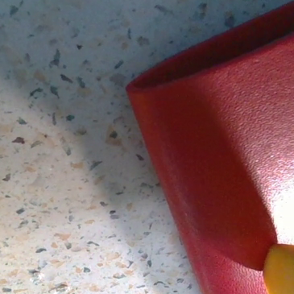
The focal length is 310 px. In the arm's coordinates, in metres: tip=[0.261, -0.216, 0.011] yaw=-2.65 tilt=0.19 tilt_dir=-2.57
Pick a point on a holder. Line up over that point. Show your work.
Holder: at (248, 138)
Spot straight below the gripper: (104, 249)
Error right in the image ≈ 0.031 m
Error up in the image ≈ 0.043 m
Image right, in the arm's axes = (cos(yaw), sin(yaw)) = (cos(-2.65), sin(-2.65)) = (-0.882, -0.472)
Image up, in the arm's axes = (-sin(yaw), cos(yaw)) = (0.472, -0.882)
Move = error right × image right + error up × image up = 0.031 × (-0.882, -0.472) + 0.043 × (0.472, -0.882) = (-0.007, -0.053) m
New position = tip + move = (0.261, -0.216) + (-0.007, -0.053) = (0.254, -0.269) m
Length of the move = √((-0.007)² + (-0.053)²) = 0.053 m
Lined up to begin with (within 0.02 m)? 0.053 ≥ 0.02, so no
